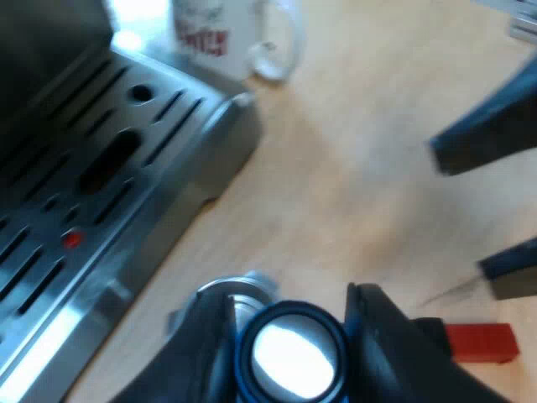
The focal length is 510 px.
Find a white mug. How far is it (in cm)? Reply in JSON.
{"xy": [219, 33], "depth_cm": 39.6}
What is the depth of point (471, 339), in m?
0.308
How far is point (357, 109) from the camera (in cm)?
43.7
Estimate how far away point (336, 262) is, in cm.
35.6
